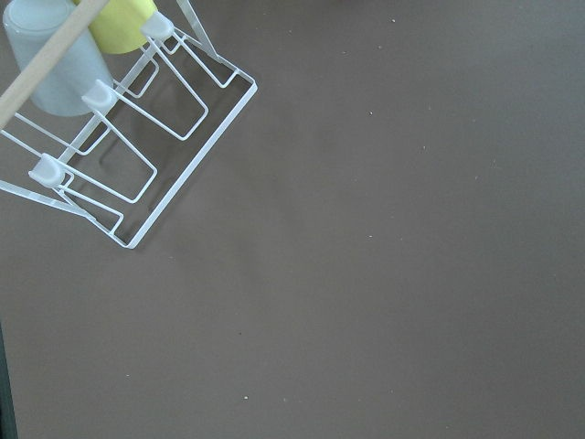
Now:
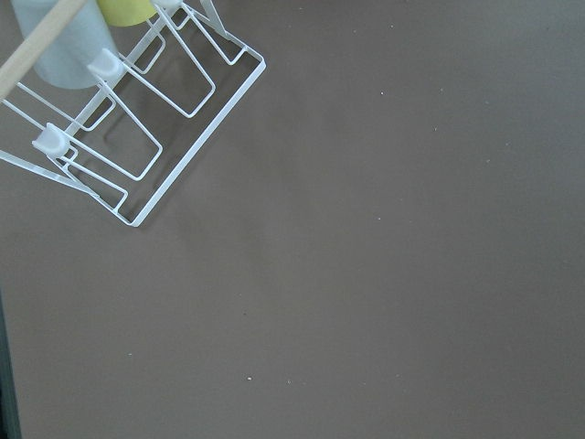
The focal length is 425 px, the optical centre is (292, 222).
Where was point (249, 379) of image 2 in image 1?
[246, 398]
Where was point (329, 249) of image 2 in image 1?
[322, 267]
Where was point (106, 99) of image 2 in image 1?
[101, 123]
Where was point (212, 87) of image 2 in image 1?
[205, 110]
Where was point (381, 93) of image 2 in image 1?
[370, 113]
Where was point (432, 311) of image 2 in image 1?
[425, 327]
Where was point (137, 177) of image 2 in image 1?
[132, 200]
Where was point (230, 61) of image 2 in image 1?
[222, 84]
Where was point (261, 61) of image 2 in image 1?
[253, 84]
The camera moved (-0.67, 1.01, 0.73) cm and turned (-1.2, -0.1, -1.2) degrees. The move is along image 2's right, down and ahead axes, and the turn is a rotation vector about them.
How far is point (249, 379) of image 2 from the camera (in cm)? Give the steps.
Same point in image 1: (246, 398)
Lens distortion: small
Without the rotation = (246, 398) rotated by (1.2, 0.1, 1.2) degrees = (244, 387)
Shift in y = 387 - 379 = 8 px, too small to triangulate
Depth ≈ 41.7 cm
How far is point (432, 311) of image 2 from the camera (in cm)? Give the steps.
Same point in image 1: (425, 327)
Lens distortion: small
Without the rotation = (425, 327) rotated by (1.2, 0.1, 1.2) degrees = (423, 320)
Shift in x = 423 - 432 = -9 px, too small to triangulate
Depth ≈ 40.7 cm
